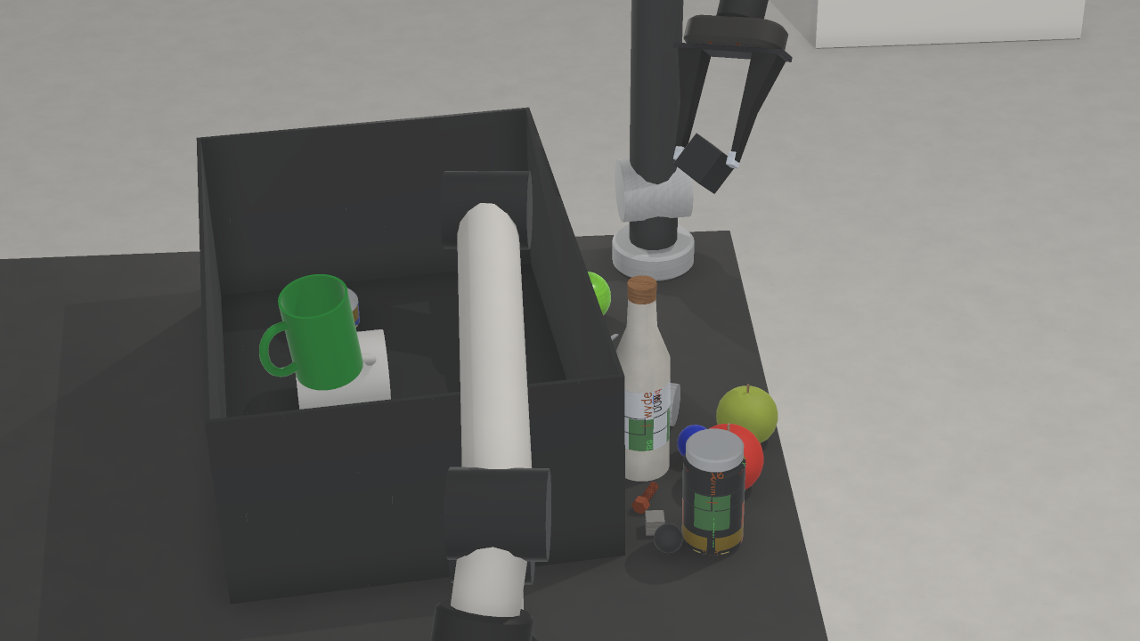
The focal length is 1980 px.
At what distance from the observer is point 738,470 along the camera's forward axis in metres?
1.968

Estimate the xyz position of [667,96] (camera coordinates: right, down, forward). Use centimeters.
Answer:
(11.6, -26.7, 235.5)

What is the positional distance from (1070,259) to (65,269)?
6.756 feet

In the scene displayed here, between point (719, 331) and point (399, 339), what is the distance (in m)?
0.384

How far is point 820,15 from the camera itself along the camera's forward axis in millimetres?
4609

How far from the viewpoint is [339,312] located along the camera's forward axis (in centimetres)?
206.9

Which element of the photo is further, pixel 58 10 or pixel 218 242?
pixel 58 10

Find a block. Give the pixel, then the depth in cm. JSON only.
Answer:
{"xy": [653, 521], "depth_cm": 203.7}

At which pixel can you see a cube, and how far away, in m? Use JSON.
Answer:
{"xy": [704, 163], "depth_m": 2.075}

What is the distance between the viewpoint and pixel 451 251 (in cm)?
248.7

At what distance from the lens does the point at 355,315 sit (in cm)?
237.8

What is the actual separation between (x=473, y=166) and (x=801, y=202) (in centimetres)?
170.2

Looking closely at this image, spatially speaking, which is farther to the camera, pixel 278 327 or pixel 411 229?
pixel 411 229

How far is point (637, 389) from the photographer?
2064 millimetres

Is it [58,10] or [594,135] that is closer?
[594,135]

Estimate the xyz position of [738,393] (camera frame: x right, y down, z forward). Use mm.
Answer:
(184, 80, 2156)

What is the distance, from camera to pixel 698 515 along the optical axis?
6.524ft

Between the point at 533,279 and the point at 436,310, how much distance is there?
13.5cm

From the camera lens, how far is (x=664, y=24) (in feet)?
7.535
